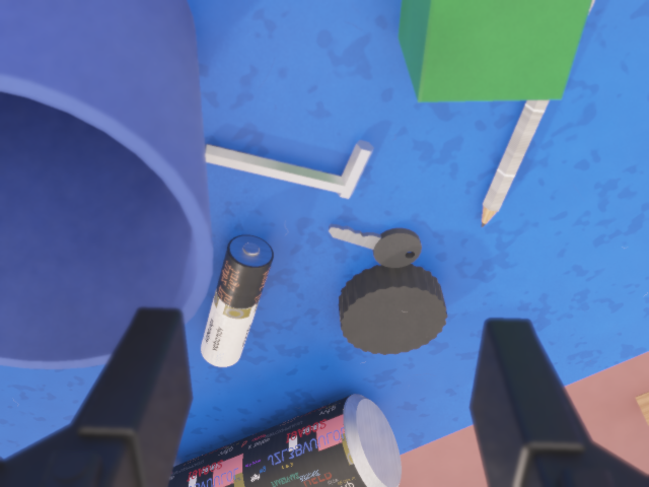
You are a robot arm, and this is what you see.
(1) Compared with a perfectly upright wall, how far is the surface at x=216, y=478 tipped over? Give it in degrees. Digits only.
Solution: 6
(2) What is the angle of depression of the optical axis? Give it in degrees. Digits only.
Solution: 46
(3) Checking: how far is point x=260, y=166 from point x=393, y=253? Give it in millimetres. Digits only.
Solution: 70
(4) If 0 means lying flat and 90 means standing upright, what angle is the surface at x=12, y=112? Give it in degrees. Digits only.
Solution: 83
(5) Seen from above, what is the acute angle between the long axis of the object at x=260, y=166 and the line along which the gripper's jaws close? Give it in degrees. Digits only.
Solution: 18
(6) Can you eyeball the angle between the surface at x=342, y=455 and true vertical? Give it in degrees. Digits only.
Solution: 30
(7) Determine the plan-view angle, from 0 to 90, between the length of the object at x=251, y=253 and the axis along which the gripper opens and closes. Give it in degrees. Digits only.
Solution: 74
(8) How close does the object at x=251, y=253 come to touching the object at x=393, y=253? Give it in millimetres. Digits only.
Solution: 23
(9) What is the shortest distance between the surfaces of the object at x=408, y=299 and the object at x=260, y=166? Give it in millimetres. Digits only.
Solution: 43
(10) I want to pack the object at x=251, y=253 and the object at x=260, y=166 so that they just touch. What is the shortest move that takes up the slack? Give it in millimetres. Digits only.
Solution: 31
